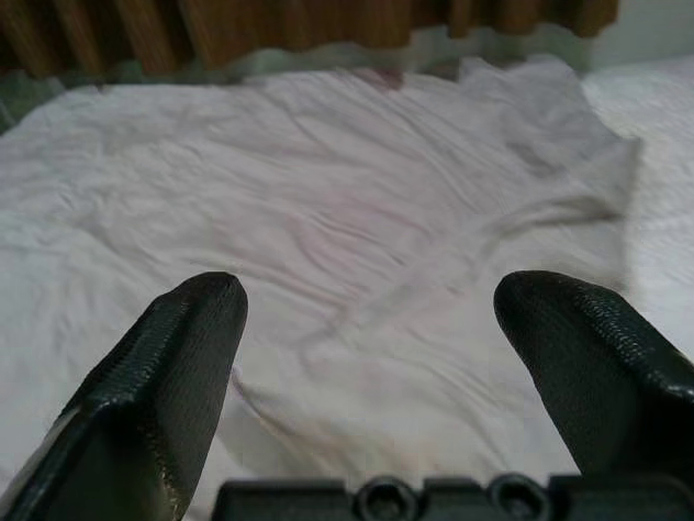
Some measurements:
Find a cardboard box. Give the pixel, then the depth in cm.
I can't see the cardboard box here.
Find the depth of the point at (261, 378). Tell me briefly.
Somewhere near 36.4cm.
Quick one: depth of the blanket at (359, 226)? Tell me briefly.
Depth: 60.8cm.
